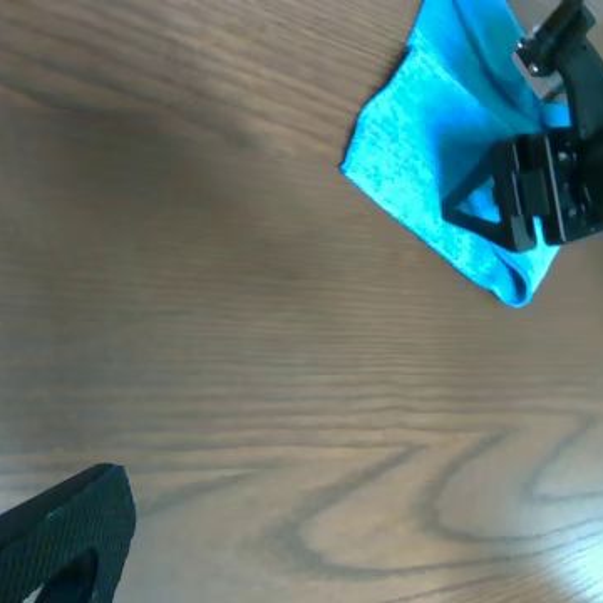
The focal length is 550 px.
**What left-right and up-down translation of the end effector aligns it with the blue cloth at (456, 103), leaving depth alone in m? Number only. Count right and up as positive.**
[0.061, 0.026]

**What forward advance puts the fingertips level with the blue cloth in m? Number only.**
0.367

